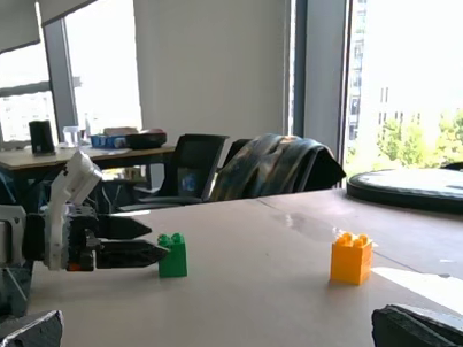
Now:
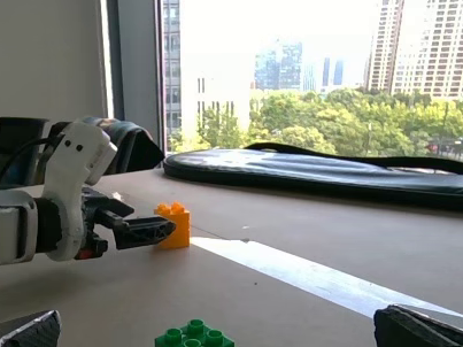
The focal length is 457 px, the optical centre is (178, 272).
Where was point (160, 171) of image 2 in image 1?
[341, 191]
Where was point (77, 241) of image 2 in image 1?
moved
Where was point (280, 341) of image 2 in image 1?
out of view
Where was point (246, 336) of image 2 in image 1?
out of view
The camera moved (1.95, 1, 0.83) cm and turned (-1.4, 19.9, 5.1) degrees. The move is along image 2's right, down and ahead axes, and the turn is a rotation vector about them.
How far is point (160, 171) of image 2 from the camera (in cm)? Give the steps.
In image 1: (341, 191)
Lens distortion: small
Corrected for the turn = (341, 191) rotated by (1.4, -19.9, -5.1) degrees = (169, 178)
Parallax in x = 169 - 160 = 9 px, too small to triangulate
Depth by eye ≈ 85.6 cm
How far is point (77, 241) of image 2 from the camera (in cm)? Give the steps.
In image 1: it moved, so can't triangulate
Depth by eye ≈ 38.1 cm
